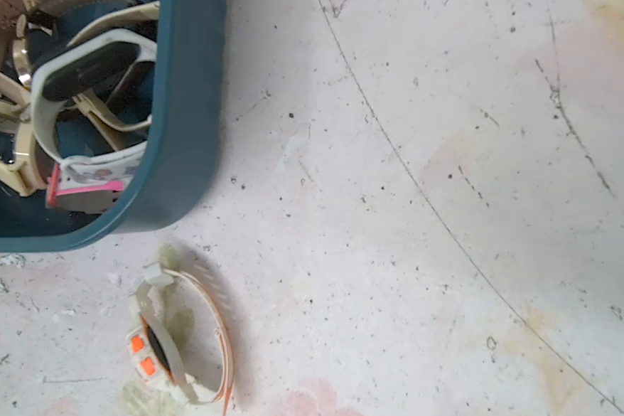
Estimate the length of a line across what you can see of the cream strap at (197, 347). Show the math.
Actual size ≈ 6.9 cm
Edges: (148, 266), (230, 401)
Size in pixels = √((230 − 148)² + (401 − 266)²) = 158 px
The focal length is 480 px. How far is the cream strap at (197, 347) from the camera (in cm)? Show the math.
Depth = focal length × actual size ÷ size in pixels = 480 × 6.9 ÷ 158 = 21.0 cm
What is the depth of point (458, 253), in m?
0.211
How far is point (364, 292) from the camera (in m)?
0.220
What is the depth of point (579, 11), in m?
0.207
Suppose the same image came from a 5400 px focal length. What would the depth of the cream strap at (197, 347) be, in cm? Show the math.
Depth = focal length × actual size ÷ size in pixels = 5400 × 6.9 ÷ 158 = 235.8 cm
